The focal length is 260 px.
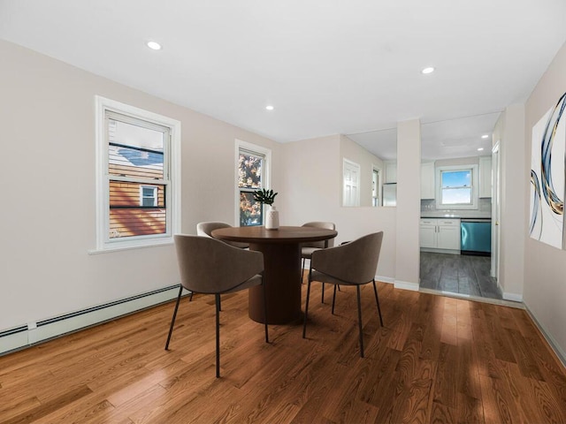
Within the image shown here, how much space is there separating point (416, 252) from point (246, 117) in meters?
3.02

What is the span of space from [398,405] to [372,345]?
2.11ft

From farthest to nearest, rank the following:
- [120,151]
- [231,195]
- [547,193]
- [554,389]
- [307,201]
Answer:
1. [307,201]
2. [231,195]
3. [120,151]
4. [547,193]
5. [554,389]

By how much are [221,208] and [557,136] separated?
11.5ft

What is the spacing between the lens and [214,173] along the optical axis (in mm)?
3682

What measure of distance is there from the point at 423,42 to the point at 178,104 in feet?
8.66

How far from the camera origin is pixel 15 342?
2049 mm

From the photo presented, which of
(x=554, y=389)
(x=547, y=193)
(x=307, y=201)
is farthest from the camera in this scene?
(x=307, y=201)

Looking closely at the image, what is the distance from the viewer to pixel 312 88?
2.75 meters

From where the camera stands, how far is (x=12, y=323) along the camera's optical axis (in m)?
2.04

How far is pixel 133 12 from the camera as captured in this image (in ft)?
5.54

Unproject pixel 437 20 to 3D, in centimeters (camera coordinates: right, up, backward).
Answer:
(102, 126, -173)

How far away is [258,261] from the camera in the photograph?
80.7 inches

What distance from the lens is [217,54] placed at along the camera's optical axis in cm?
215

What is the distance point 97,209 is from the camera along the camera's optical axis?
2.52 metres

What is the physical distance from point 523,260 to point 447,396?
2.41m

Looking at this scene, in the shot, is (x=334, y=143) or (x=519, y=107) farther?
(x=334, y=143)

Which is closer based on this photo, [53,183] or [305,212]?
[53,183]

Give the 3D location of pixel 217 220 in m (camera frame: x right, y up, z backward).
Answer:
(-0.94, -0.12, -3.76)

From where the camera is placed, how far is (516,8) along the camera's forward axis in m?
1.61

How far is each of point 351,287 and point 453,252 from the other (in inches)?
161

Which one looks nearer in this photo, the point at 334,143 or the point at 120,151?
the point at 120,151

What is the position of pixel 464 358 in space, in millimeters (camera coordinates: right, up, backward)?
(1351, -1088, -1947)
